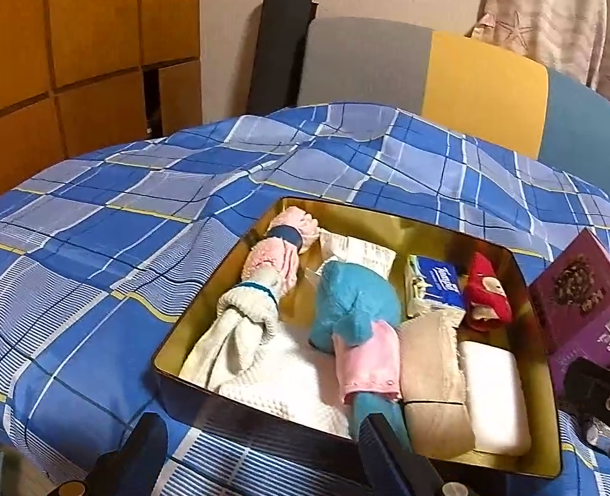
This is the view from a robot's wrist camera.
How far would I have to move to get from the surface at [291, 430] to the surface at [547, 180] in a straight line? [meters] That's roughly 0.959m.
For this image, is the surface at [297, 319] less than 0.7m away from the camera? Yep
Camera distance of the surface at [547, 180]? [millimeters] It's roughly 810mm from the lens.
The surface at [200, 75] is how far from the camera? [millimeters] It's roughly 1400mm from the lens.
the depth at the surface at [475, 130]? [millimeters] Looks like 955mm.
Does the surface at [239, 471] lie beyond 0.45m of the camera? Nope
